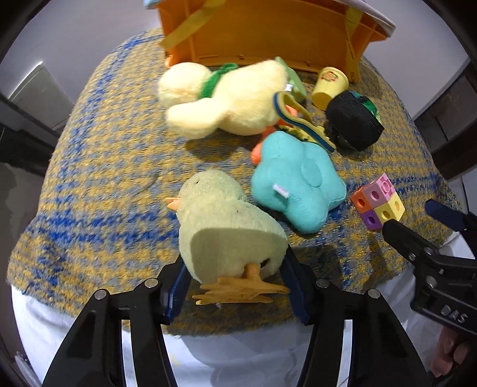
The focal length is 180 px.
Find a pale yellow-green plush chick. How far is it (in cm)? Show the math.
Pixel: (224, 233)
Opposite edges: (188, 269), (252, 205)
Size in the image = sqrt((252 - 188)**2 + (269 - 205)**2) = 91 px
True size ~ 4.6 cm
Distance = focal length * true size / size in the image = 180 * 4.6 / 91 = 9.1 cm
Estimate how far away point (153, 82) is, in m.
0.17
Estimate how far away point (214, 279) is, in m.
0.09
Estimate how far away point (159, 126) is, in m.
0.15
